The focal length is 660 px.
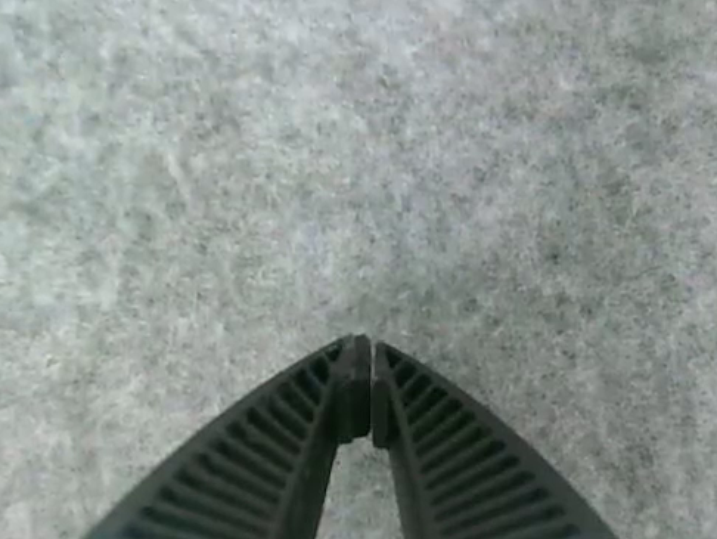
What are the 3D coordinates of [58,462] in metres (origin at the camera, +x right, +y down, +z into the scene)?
(-0.060, 0.039, 0.141)

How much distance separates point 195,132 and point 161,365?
0.162 ft

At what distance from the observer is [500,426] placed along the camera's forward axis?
103mm

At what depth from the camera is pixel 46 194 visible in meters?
0.14

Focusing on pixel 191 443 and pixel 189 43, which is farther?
pixel 189 43

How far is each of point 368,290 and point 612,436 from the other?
0.194ft

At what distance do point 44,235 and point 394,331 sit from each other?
0.07 m

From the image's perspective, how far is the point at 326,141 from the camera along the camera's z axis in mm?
143

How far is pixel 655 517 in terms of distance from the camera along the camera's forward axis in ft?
0.44

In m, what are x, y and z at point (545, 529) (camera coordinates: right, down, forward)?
(0.024, 0.033, 0.084)

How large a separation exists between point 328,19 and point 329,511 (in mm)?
104

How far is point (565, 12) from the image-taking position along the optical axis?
0.14m

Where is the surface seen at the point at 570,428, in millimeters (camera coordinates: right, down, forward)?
(44, 33, 136)

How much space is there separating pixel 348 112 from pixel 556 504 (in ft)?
0.30

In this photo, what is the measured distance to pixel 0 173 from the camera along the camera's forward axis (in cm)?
14.6

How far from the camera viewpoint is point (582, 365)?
0.449 feet

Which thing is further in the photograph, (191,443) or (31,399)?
(31,399)

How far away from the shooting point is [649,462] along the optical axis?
135 mm

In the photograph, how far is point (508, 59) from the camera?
142 millimetres

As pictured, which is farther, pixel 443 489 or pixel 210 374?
pixel 210 374
